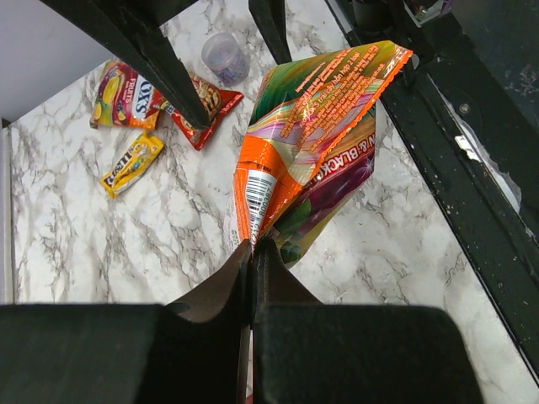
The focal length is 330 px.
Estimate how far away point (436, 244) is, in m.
0.376
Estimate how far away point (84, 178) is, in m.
0.608
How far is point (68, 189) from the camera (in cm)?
61.6
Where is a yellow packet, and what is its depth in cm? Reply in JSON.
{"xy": [145, 149], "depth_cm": 54.1}
